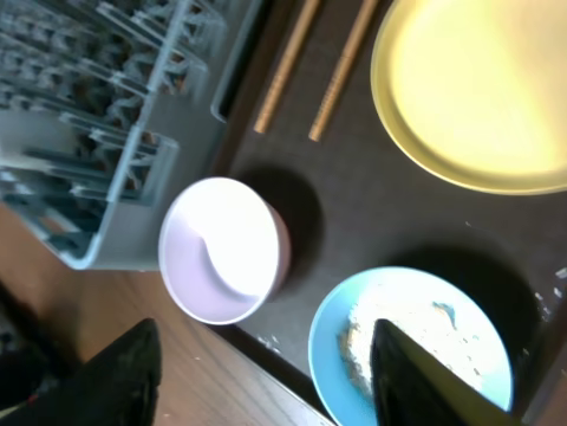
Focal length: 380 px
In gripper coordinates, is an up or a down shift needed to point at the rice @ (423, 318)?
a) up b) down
b)
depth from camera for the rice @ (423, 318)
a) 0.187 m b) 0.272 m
b)
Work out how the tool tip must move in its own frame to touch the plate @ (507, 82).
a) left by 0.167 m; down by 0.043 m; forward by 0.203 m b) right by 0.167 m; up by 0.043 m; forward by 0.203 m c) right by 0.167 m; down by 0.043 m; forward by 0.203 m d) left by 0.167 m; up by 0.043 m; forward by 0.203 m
b)
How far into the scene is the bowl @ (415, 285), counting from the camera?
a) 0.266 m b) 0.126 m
a)
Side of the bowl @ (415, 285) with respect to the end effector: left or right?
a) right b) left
a)
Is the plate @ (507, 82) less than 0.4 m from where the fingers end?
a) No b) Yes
b)
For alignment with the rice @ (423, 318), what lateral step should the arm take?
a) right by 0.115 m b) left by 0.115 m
a)
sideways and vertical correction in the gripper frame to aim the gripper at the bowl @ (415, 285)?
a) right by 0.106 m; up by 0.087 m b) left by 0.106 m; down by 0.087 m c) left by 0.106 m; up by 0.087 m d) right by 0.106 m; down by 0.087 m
d)
